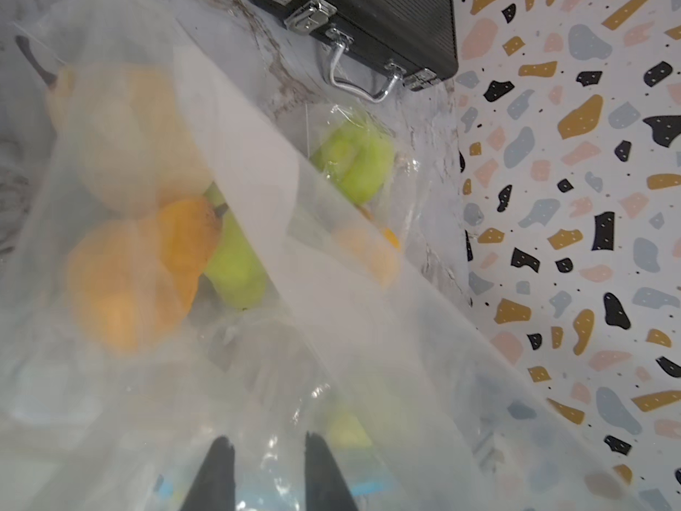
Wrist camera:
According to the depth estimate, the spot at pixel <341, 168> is 30 centimeters from the camera.
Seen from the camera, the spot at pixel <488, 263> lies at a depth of 69 centimeters.
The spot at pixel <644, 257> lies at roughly 59 centimeters from the camera.
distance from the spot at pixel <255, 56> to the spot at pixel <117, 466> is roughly 30 centimeters
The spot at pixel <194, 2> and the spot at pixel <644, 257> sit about 63 centimeters from each other.
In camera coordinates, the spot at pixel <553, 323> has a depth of 64 centimeters.
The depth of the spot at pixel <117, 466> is 20 centimeters.
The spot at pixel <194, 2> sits 25 centimeters from the camera.
